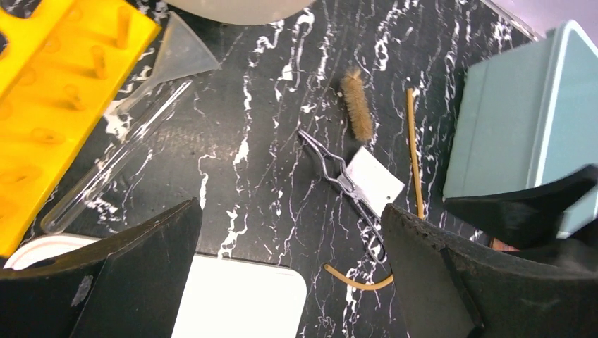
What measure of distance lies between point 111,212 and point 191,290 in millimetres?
109

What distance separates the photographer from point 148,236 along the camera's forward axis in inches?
3.89

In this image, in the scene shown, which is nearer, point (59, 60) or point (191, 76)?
point (59, 60)

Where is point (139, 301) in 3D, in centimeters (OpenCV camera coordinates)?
(-4.7, 4.0, 9.3)

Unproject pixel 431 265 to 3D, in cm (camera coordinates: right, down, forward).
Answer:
(4.4, 2.9, 9.5)

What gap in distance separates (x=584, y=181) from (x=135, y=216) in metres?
0.37

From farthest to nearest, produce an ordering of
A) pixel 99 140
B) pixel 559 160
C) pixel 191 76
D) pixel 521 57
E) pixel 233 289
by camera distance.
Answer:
1. pixel 559 160
2. pixel 521 57
3. pixel 233 289
4. pixel 191 76
5. pixel 99 140

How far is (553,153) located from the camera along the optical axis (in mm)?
551

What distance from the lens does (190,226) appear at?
13.6 centimetres

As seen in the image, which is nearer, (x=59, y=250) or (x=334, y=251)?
(x=59, y=250)

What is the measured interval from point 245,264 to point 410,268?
0.25 meters

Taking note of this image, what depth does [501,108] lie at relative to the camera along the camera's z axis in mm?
449

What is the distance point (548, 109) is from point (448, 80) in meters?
0.16

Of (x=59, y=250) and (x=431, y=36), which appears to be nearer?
(x=59, y=250)

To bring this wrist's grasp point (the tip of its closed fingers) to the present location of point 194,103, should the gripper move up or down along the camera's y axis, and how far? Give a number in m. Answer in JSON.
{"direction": "up", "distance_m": 0.088}

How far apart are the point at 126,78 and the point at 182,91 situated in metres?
0.05

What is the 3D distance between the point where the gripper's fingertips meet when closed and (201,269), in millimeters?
205

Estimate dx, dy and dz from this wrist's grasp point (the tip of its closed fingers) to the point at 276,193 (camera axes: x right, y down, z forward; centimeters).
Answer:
(-1.8, 0.8, 21.3)

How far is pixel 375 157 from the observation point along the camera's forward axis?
17.21 inches

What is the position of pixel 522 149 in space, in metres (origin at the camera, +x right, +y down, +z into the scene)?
(0.307, -0.030, 0.404)

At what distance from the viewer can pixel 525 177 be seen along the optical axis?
39.2 centimetres

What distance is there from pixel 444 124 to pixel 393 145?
128mm

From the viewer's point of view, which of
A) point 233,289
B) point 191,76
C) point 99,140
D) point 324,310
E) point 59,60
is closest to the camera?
point 59,60

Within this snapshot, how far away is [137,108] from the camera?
28.6 centimetres

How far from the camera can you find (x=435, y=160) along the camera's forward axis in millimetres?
503

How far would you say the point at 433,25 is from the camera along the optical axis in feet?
1.59

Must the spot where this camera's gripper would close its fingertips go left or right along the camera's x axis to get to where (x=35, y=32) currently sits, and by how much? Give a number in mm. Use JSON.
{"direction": "left", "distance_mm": 149}
